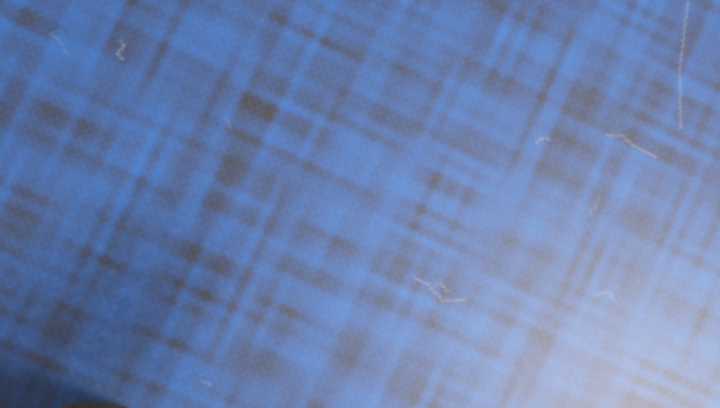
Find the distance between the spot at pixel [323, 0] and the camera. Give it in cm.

25.9

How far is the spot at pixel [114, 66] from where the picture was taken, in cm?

25.4

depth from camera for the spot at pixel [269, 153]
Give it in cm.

25.5

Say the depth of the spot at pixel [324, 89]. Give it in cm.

25.7

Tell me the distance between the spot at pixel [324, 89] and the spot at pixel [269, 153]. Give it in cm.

2.1

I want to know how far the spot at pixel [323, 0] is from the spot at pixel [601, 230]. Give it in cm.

9.2

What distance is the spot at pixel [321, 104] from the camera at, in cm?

25.7

